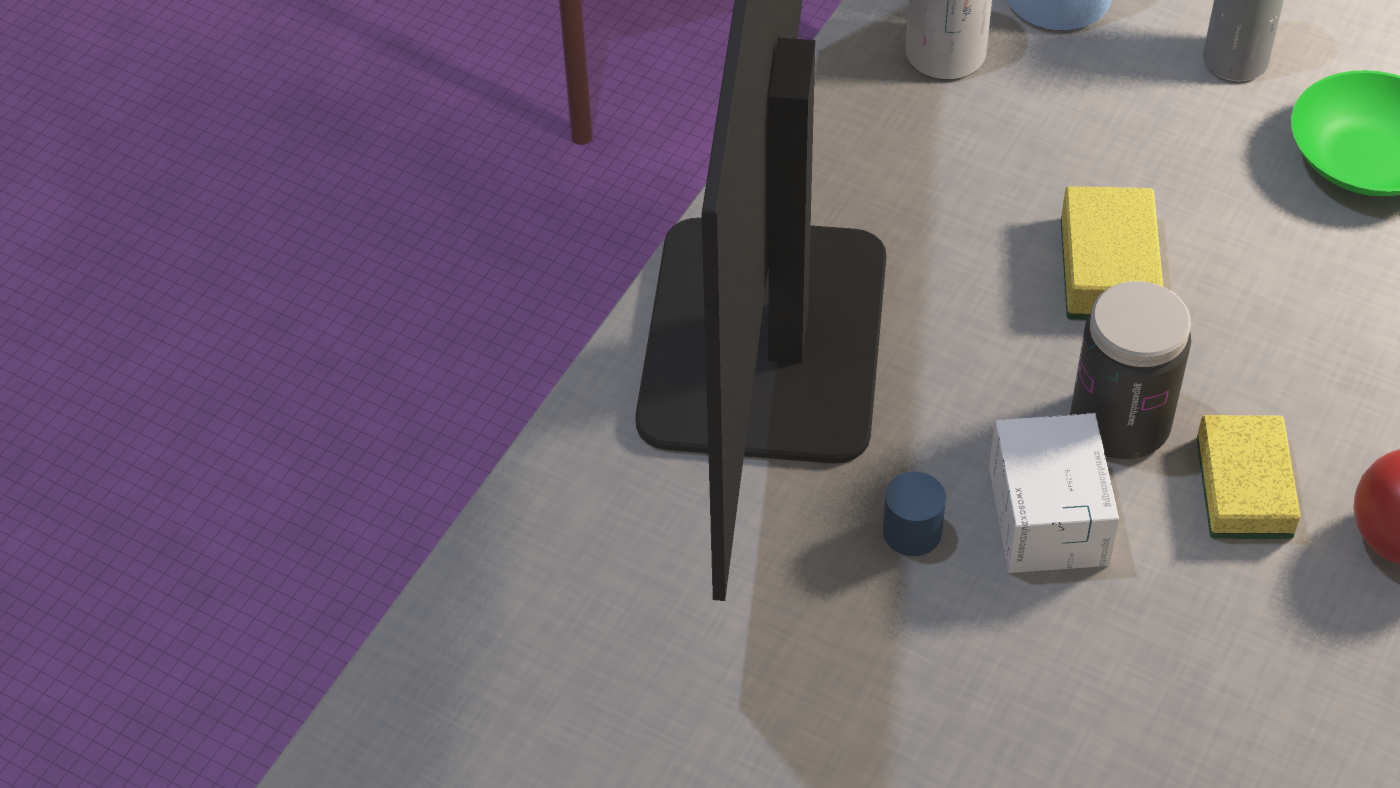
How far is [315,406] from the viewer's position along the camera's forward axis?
2762mm

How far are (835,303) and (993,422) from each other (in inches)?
6.03

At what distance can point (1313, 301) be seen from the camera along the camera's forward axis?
1746 mm

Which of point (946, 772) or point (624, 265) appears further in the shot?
point (624, 265)

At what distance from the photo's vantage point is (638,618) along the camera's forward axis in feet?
5.20

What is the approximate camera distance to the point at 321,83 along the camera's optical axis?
10.158ft

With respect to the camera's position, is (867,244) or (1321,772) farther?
(867,244)

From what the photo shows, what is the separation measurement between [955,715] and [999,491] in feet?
0.56

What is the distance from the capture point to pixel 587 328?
2827 mm

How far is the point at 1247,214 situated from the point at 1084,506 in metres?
0.36

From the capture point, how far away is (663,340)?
5.650 ft

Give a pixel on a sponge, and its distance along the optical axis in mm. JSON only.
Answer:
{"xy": [1107, 243], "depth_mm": 1735}

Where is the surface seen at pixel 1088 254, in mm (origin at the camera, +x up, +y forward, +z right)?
(103, 1729, 288)

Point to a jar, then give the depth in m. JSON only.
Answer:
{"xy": [1133, 366], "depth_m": 1.578}

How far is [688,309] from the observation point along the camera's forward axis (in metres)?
1.74

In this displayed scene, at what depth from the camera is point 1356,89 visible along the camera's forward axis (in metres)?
1.85

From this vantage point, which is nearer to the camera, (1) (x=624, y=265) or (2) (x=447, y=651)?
(2) (x=447, y=651)

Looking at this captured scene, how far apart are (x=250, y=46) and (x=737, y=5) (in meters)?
1.98

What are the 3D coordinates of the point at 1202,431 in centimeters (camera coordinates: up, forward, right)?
(-2.6, 164.5, 35.4)
